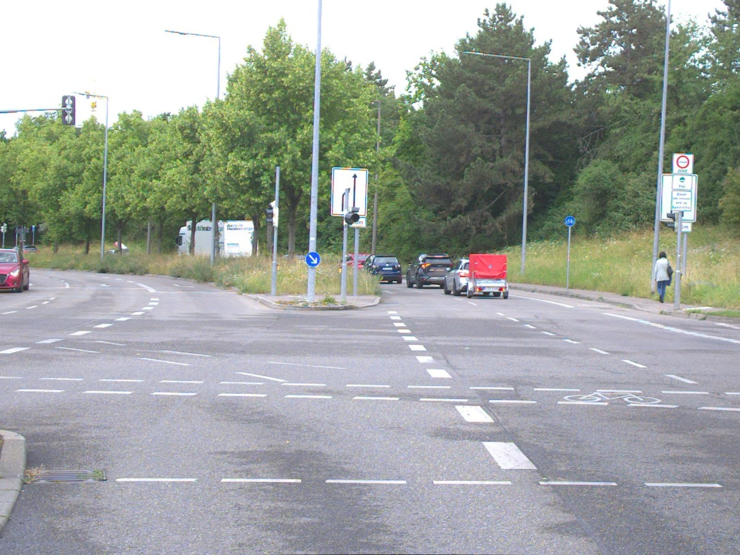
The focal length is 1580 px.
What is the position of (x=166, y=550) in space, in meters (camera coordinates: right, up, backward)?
(-1.03, -1.37, -8.04)

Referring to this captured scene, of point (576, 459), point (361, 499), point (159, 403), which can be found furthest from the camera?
point (159, 403)

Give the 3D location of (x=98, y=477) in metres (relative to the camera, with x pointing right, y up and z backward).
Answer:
(-1.79, -1.31, -10.46)

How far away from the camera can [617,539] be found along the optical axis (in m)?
8.48

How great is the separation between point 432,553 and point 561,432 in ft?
17.8

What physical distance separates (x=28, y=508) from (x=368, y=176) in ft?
146

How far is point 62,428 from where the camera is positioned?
1305cm

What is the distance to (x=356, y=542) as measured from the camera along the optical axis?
8.28 metres

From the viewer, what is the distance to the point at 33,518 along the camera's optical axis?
8897 mm

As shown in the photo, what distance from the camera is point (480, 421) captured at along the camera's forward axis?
14199 millimetres

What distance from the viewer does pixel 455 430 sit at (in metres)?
13.4

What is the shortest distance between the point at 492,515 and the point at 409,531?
715 mm

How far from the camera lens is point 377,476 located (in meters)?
10.7

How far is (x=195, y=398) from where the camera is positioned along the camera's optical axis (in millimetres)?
16064

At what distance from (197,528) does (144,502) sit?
3.32 feet

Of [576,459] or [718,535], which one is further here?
[576,459]

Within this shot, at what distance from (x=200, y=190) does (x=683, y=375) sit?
6005 cm

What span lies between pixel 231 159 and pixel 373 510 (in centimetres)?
5584

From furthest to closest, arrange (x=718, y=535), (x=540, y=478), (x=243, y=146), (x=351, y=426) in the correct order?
(x=243, y=146) → (x=351, y=426) → (x=540, y=478) → (x=718, y=535)

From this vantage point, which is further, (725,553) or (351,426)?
(351,426)

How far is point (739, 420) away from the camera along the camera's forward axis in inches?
576

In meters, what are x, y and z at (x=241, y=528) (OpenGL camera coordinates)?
(-0.70, -1.36, -8.65)
